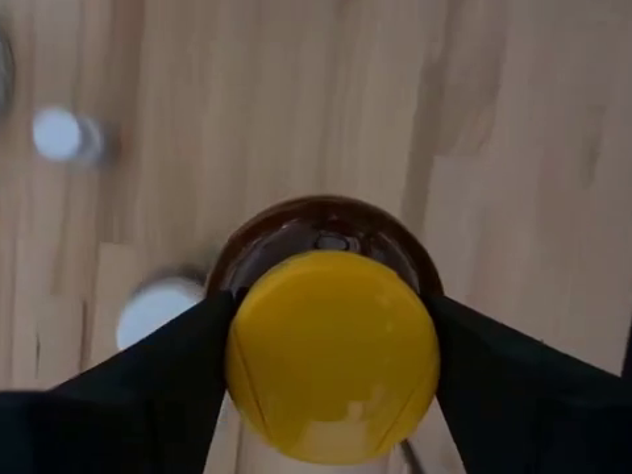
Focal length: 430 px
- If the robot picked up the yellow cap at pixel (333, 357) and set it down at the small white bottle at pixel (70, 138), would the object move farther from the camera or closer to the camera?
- Farther
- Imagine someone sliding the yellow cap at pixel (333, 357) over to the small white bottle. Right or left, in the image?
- Left
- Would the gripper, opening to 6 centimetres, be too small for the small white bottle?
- No
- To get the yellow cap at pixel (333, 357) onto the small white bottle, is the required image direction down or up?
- Up
